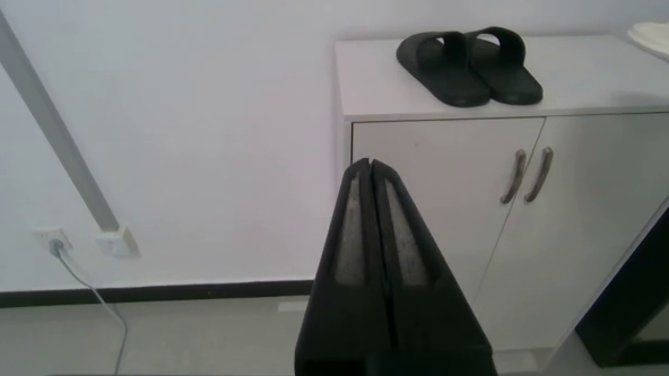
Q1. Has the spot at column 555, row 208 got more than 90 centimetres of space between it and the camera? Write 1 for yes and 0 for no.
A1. 0

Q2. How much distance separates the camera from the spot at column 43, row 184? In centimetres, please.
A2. The depth is 70.6 centimetres.

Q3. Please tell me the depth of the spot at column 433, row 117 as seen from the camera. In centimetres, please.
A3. 37.9 centimetres from the camera.

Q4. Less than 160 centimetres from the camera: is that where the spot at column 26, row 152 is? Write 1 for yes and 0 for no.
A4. 1

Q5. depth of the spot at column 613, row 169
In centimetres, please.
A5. About 44.0 centimetres.

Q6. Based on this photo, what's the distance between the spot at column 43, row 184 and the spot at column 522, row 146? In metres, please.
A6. Looks like 0.818 metres.

